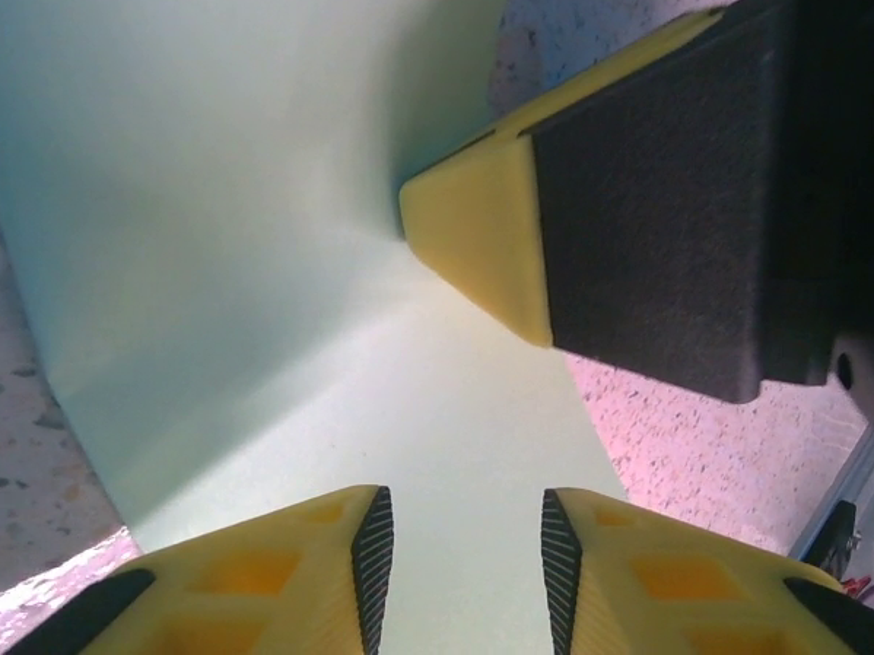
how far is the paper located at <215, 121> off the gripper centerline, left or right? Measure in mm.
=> left by 41 mm
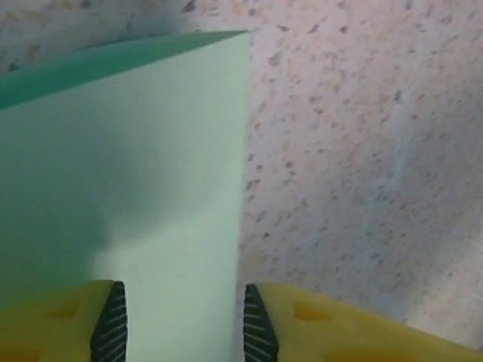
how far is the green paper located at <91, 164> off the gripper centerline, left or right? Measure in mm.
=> left by 16 mm
